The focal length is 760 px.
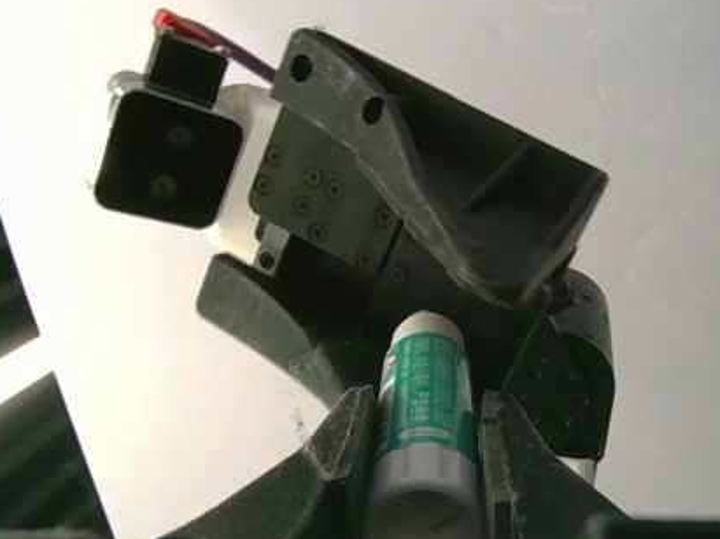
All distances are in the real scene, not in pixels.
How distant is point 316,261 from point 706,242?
0.483 metres

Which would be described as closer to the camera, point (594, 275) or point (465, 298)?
point (465, 298)

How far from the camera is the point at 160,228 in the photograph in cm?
77.5

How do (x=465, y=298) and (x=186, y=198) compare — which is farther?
(x=186, y=198)

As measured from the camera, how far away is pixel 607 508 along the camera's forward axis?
84 mm

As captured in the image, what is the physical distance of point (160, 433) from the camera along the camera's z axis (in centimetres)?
86.0

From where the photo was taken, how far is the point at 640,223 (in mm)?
637

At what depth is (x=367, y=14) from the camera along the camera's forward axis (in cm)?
65.1

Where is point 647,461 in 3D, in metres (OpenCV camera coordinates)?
(0.282, 0.188, 0.705)

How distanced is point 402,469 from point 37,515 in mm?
2566

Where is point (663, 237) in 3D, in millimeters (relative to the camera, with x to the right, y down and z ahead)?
(264, -29, 636)

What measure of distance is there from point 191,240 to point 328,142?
548 millimetres

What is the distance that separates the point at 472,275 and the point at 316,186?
0.355 ft

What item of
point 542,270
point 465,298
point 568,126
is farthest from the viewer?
point 568,126

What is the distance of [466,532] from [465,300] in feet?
0.396

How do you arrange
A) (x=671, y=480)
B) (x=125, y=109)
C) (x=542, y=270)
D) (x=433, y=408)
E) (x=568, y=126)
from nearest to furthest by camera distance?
(x=433, y=408) → (x=542, y=270) → (x=125, y=109) → (x=568, y=126) → (x=671, y=480)

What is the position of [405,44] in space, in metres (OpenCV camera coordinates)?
(0.040, -0.188, 0.650)

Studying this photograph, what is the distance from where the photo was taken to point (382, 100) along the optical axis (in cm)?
20.8

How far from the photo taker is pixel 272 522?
0.083 meters

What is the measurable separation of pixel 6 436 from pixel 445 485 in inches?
98.66

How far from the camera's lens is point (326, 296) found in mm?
255

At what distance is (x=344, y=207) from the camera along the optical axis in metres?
0.243

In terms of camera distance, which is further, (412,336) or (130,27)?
(130,27)
